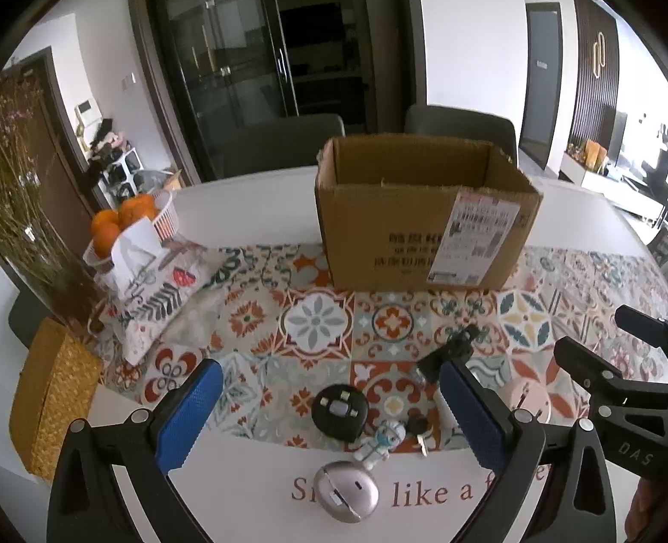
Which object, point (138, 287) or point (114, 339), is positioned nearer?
point (138, 287)

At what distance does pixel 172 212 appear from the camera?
50.4cm

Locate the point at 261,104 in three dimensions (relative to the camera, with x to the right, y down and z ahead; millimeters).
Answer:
(-418, -989, 1287)

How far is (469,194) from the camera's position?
0.21 m

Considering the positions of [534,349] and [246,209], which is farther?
[246,209]

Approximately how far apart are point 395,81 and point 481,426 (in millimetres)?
1647

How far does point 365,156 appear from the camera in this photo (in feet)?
1.11

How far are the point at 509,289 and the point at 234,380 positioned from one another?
0.38 meters

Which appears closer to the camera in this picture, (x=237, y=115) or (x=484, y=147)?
(x=484, y=147)

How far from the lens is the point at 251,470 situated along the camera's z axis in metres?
0.20

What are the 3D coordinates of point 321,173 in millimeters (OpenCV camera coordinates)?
(-13, -101, 257)

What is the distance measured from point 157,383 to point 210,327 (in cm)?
11.2

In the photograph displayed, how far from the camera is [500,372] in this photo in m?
0.23

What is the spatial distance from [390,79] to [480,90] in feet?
1.68

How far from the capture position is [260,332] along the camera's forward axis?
30.8 cm

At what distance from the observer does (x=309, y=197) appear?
519mm

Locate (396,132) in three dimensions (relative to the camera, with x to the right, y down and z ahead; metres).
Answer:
(0.387, -0.870, 1.450)

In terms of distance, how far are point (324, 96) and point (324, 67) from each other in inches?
14.95

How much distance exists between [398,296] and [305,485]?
24.3 centimetres

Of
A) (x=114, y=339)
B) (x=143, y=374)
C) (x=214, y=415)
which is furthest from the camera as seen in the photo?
(x=114, y=339)

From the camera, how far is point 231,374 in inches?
10.82

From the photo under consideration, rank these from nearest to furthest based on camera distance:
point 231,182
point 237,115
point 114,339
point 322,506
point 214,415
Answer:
point 322,506 < point 214,415 < point 114,339 < point 231,182 < point 237,115

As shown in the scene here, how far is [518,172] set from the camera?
236 millimetres
